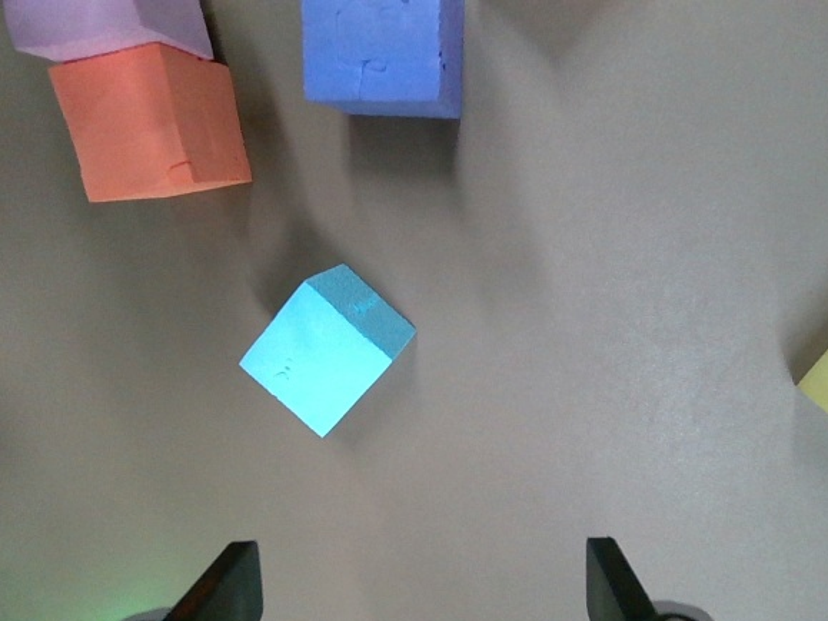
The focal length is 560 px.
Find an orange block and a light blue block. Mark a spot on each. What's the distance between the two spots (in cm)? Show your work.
Orange block: pixel (150, 115), depth: about 25.6 cm
Light blue block: pixel (335, 336), depth: about 27.1 cm
Offset across the image: about 13.3 cm
Depth offset = 27.1 - 25.6 = 1.5 cm
Total distance = sqrt(offset across the image^2 + depth offset^2) = sqrt(13.3^2 + 1.5^2) = 13.4 cm
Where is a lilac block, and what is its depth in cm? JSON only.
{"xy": [55, 29], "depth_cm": 23.9}
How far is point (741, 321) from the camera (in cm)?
30.0
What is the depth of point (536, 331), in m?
0.32
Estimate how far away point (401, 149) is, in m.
0.30
